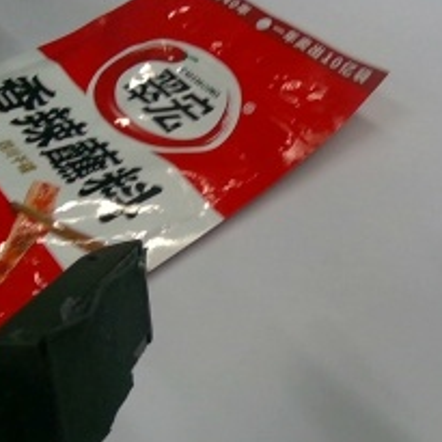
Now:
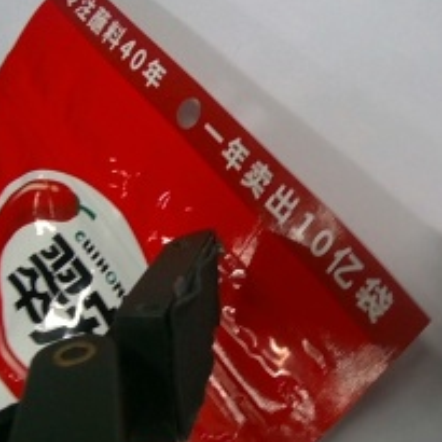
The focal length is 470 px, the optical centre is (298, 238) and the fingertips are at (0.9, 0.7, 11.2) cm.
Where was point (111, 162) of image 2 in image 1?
[212, 39]
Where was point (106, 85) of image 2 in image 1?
[211, 11]
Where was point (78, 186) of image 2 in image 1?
[187, 48]
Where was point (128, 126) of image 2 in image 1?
[225, 26]
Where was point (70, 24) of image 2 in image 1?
out of view
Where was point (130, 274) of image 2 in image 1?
[220, 84]
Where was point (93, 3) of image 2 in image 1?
out of view
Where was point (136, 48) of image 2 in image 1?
[233, 0]
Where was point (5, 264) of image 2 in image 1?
[123, 79]
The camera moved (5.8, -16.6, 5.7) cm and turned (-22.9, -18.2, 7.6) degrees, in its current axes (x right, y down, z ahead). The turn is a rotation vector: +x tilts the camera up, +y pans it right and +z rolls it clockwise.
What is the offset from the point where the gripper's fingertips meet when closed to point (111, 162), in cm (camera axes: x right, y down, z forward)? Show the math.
Same point in image 1: (212, 39)
Lens distortion: small
Corrected for the turn = (212, 39) rotated by (22.9, 18.2, -7.6) degrees = (313, -230)
Parallax in y = -230 - 162 = -392 px
Pixels from centre = -230 - 238 = -468 px
Depth = (focal length * move down - pixels from centre * move ahead) / parallax = (470 * (-16.6) - (-468) * 5.7) / (-392) = (-7802 - (-2667.6)) / (-392) = -5134.4 / (-392) = 13.1 cm
Right of the camera = (x - centre x) * depth / focal length = (111 - 298) * 13.1 / 470 = -5.2 cm
Down from the camera = (y - centre y) * depth / focal length = (162 - 238) * 13.1 / 470 = -2.1 cm
Offset = (right, down, depth) - fingertips = (-5.2, -2.1, 13.1) - (0.9, 0.7, 11.2) = (-6.1, -2.8, 1.9) cm
Between the fingers? no
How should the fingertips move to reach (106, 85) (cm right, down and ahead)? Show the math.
Same point in image 1: (211, 11)
Lens distortion: small
Corrected for the turn = (211, 11) rotated by (22.9, 18.2, -7.6) degrees = (305, -276)
Parallax in y = -276 - 85 = -361 px
Pixels from centre = -276 - 238 = -514 px
Depth = (focal length * move down - pixels from centre * move ahead) / parallax = (470 * (-16.6) - (-514) * 5.7) / (-361) = (-7802 - (-2929.8)) / (-361) = -4872.2 / (-361) = 13.5 cm
Right of the camera = (x - centre x) * depth / focal length = (106 - 298) * 13.5 / 470 = -5.5 cm
Down from the camera = (y - centre y) * depth / focal length = (85 - 238) * 13.5 / 470 = -4.4 cm
Offset = (right, down, depth) - fingertips = (-5.5, -4.4, 13.5) - (0.9, 0.7, 11.2) = (-6.4, -5.1, 2.3) cm
Between the fingers? no
